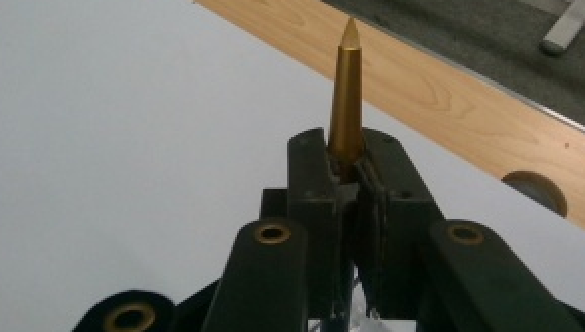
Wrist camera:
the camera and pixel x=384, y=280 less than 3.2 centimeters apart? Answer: No
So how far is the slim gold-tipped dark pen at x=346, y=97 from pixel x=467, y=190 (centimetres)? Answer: 24
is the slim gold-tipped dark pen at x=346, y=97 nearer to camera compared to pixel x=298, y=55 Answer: Yes
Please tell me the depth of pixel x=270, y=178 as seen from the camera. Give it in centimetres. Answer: 32
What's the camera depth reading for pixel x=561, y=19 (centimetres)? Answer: 128
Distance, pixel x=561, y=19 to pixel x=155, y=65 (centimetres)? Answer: 135
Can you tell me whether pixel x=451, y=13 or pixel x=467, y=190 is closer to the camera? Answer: pixel x=467, y=190
